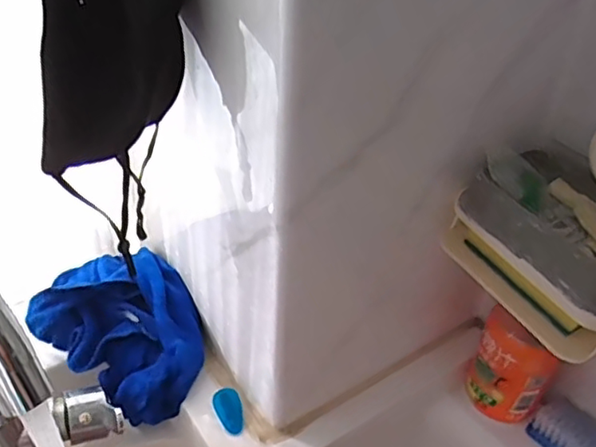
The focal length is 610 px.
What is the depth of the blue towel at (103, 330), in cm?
53.4
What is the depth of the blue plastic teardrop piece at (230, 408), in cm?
49.8
